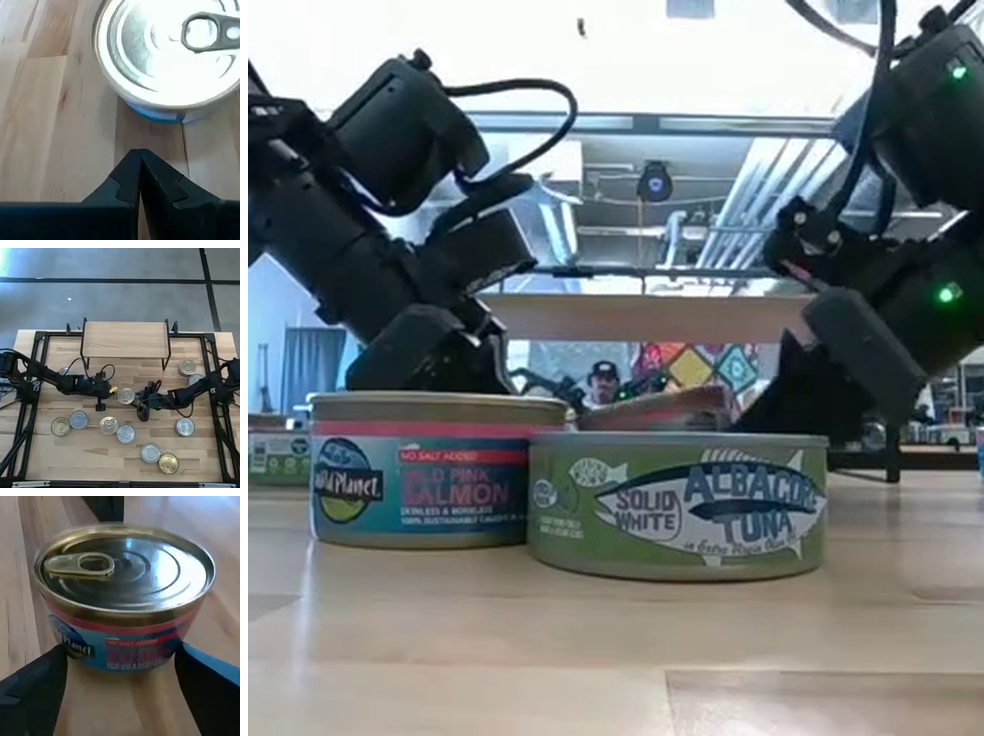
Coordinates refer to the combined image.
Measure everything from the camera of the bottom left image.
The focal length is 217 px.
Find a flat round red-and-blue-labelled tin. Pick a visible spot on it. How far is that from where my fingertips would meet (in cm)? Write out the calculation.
Where the fingertips would meet: at (124, 653), depth ~ 10.9 cm
Flat round red-and-blue-labelled tin: at (124, 596), depth ~ 9.1 cm
Ahead = object depth - fingertip depth = 9.1 - 10.9 = -1.8 cm
Right of the fingertips ~ -0.2 cm
Down from the fingertips ~ -2.7 cm
Total distance = sqrt(ahead**2 + right**2 + down**2) = sqrt((-1.8)**2 + (-0.2)**2 + (-2.7)**2) = 3.3 cm
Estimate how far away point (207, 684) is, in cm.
7.7
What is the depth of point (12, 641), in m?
0.133
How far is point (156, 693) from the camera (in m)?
0.119
